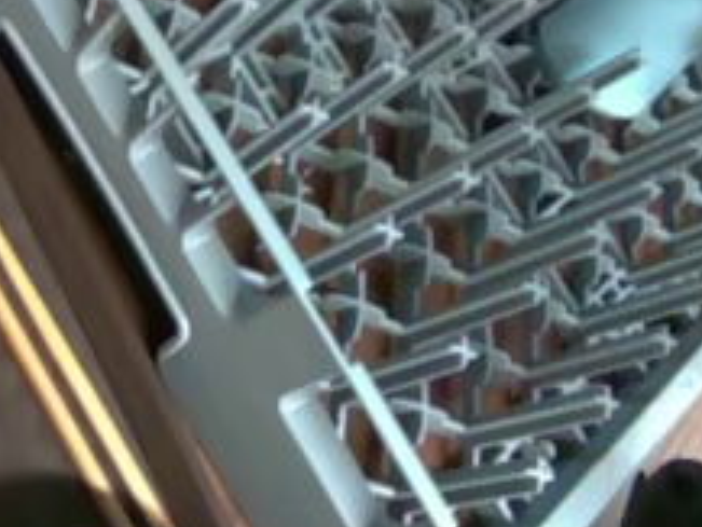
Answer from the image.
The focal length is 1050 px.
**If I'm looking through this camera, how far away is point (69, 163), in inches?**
Maybe 16.5 inches.

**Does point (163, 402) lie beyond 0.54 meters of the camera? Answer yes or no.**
no

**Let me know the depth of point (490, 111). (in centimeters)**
Estimated at 58.8 centimeters.

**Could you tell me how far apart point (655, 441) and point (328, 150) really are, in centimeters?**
About 21.9 centimeters apart.

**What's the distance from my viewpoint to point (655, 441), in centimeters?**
Looks like 56.5 centimeters.

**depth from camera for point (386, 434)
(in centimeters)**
I'd estimate 37.2 centimeters.

